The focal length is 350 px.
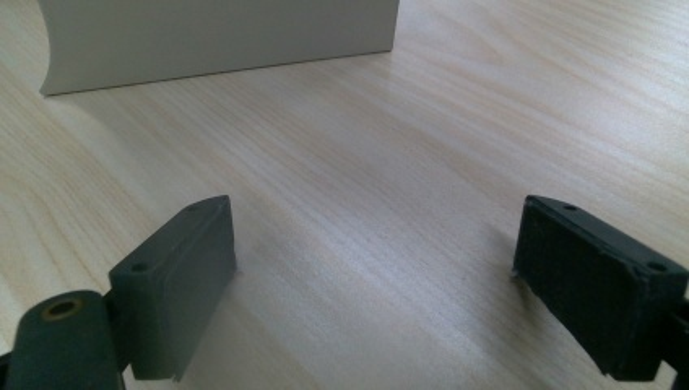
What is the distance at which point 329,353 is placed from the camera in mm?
96

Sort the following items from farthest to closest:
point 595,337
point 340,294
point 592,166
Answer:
point 592,166 → point 340,294 → point 595,337

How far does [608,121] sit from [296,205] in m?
0.126

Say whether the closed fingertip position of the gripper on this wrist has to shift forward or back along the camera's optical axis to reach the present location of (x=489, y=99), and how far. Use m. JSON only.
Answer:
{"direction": "forward", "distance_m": 0.030}

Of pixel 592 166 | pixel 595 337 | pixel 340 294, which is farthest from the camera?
pixel 592 166

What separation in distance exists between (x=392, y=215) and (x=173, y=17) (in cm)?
10.4

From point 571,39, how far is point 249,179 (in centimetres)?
15.8

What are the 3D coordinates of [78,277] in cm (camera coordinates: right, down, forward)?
(-8.0, 2.5, 10.6)

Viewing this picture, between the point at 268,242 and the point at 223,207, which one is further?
the point at 268,242

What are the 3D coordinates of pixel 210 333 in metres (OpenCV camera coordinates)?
(-0.037, 0.039, 0.098)

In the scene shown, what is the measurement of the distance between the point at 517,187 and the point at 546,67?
0.219 ft

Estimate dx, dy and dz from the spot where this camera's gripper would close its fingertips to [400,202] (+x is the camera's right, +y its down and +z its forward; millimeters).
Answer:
(10, -4, 7)

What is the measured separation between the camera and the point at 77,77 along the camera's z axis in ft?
0.445

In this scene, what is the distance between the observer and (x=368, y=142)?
0.132 meters

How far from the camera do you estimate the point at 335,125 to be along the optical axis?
0.444 feet

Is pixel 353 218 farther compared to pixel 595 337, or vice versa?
pixel 353 218

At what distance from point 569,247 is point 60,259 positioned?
140mm

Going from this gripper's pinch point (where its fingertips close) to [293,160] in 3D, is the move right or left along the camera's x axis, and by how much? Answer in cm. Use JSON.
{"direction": "left", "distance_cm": 2.7}

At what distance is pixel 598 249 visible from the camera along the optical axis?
0.067 metres

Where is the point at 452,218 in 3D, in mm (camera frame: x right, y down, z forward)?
(36, 8, 116)

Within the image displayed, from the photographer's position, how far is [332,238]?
0.113m

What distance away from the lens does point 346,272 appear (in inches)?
4.22

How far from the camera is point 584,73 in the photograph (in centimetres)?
15.1

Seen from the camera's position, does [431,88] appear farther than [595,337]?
Yes

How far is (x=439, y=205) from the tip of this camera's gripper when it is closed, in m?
0.024

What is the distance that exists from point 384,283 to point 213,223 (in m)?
0.053

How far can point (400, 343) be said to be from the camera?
9.7 centimetres
